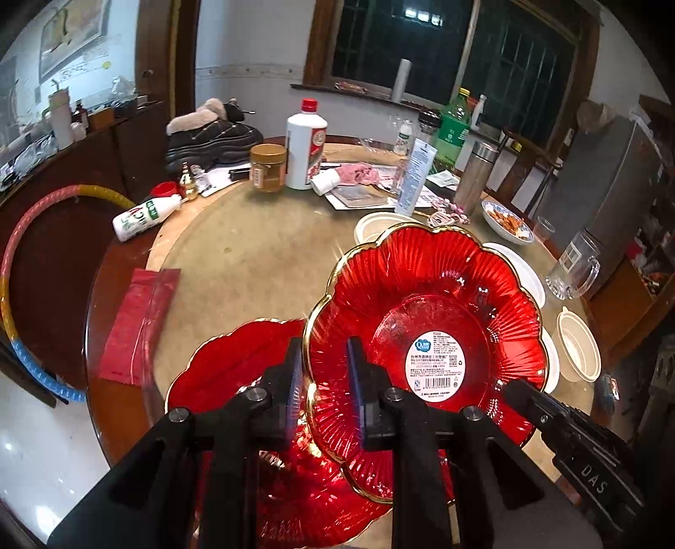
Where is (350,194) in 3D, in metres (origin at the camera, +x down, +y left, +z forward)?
(-0.166, -0.051, 0.503)

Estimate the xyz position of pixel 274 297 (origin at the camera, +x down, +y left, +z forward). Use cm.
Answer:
(2.8, 6.9, 35.5)

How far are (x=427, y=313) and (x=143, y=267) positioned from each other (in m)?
0.415

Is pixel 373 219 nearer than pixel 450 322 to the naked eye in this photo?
No

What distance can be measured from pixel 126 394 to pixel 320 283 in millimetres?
313

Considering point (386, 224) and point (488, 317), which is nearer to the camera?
point (488, 317)

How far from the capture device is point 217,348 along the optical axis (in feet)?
0.685

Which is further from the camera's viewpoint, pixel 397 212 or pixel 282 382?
pixel 397 212

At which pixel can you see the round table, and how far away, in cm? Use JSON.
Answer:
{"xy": [253, 262], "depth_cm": 39.2}

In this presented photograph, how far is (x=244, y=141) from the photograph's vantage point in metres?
0.573

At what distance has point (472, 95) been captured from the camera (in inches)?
47.35

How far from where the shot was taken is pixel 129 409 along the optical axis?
0.208 meters

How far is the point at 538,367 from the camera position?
12.4cm

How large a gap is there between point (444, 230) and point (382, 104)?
1.602 m

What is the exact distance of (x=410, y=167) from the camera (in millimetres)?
445

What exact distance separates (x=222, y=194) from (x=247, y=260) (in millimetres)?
222

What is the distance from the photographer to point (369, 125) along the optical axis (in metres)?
1.455

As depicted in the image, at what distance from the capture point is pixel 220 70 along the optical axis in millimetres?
1258
